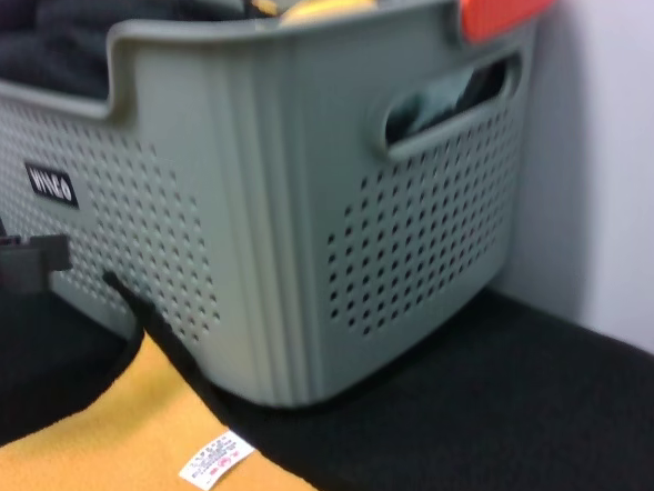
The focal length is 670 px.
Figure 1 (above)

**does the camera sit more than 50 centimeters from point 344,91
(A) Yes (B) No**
B

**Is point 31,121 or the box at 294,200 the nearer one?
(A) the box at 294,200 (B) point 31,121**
A

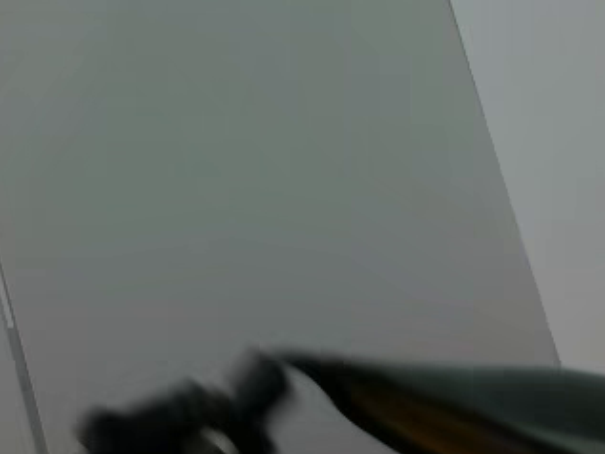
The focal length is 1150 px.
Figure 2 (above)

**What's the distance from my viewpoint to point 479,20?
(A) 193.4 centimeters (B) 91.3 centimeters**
B

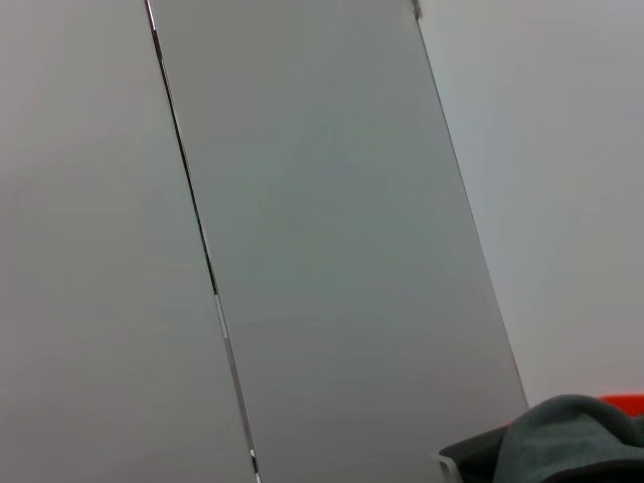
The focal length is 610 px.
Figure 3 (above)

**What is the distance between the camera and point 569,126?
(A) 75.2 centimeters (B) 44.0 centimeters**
A

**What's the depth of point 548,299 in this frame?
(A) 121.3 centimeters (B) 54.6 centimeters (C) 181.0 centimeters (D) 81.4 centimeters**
D

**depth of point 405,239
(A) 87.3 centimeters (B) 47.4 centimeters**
A

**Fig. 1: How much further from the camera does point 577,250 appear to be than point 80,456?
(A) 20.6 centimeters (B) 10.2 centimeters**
B

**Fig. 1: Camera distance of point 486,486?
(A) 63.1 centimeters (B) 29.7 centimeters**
B

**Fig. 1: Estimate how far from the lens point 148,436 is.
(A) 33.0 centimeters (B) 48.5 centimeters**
A

